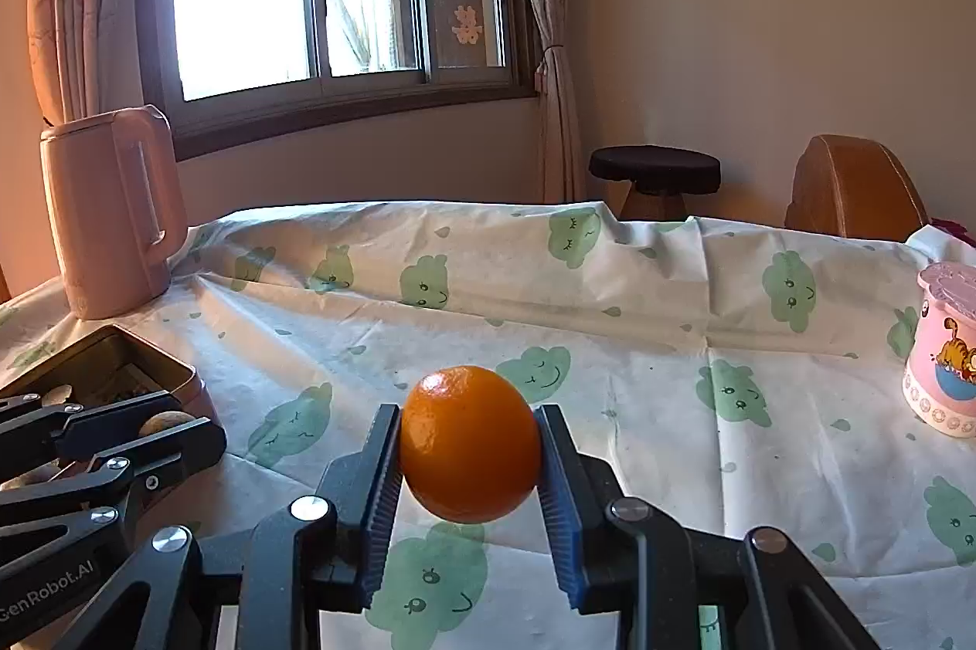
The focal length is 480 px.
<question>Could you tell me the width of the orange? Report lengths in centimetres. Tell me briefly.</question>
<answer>Somewhere near 3.2 cm.</answer>
